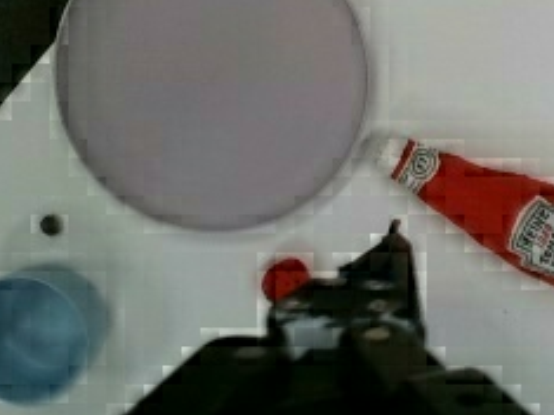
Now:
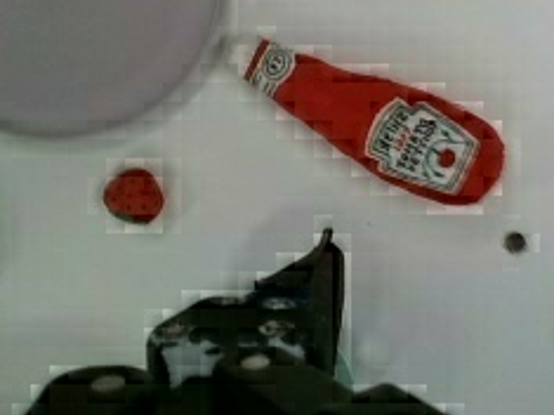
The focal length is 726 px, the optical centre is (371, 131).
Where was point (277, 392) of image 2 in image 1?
on the gripper
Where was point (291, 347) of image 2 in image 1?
on the gripper
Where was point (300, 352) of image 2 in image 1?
on the gripper
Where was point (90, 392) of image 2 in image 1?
on the gripper
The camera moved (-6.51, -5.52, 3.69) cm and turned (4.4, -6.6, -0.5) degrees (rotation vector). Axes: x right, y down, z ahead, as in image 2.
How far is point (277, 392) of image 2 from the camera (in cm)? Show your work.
In image 1: it moves with the camera, so can't triangulate
Estimated depth ≈ 9.3 cm
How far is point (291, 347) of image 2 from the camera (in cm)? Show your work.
In image 1: it moves with the camera, so can't triangulate
Estimated depth ≈ 10.8 cm
